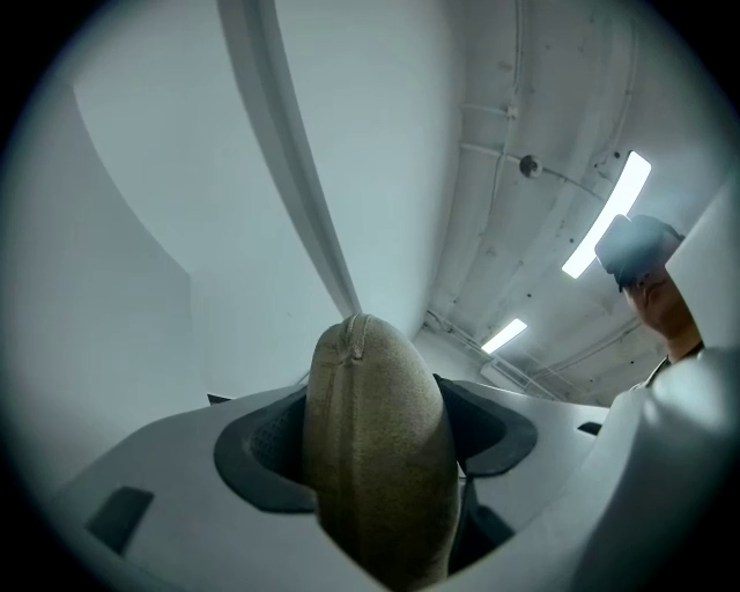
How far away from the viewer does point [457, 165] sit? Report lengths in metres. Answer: In this image, the depth of point [457, 165] is roughly 1.54 metres.
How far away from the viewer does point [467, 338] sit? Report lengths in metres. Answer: In this image, the depth of point [467, 338] is roughly 3.73 metres.
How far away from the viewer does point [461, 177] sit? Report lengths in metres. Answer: In this image, the depth of point [461, 177] is roughly 1.66 metres.
